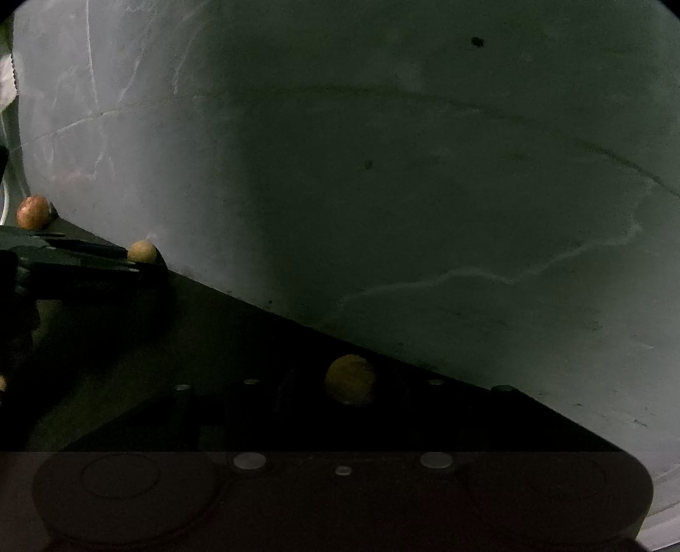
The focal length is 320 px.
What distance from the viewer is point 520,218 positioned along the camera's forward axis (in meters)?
0.111

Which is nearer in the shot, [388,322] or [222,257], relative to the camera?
[388,322]

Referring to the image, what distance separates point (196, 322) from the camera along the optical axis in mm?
202

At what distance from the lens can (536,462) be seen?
49mm

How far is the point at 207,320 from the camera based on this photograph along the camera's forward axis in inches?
8.06

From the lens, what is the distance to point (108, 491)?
0.119 ft

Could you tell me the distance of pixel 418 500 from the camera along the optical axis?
0.146 ft

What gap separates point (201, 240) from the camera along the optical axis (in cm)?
20.7

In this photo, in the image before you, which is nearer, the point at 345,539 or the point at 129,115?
the point at 345,539

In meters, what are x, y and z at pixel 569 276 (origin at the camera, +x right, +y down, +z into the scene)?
(0.098, -0.007, 0.115)

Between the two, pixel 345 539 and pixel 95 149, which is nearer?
pixel 345 539

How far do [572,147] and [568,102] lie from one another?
1.7 cm

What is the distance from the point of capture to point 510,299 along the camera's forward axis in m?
0.137

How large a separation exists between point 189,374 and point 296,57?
17.8 cm

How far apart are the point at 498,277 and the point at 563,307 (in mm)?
37

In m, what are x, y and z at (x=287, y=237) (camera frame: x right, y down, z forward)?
(-0.032, -0.030, 0.172)

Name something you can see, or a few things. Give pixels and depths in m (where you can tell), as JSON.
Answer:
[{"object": "reddish fruit", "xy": [32, 210]}, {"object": "yellow fruit", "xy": [349, 378], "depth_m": 0.137}]

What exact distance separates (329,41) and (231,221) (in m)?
0.120
